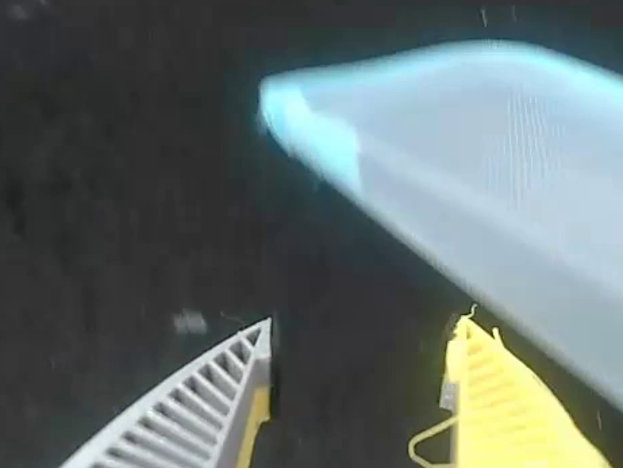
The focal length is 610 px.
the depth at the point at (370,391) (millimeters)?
255 millimeters or so.
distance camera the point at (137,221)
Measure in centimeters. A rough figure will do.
Roughly 29 centimeters from the viewpoint.
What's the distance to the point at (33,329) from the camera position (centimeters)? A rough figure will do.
It's roughly 27 centimeters from the lens.
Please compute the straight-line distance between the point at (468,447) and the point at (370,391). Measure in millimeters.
Best guess: 168 millimeters.
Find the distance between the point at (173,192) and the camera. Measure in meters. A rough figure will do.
Approximately 0.29 meters.
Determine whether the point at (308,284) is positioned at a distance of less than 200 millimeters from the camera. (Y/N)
N
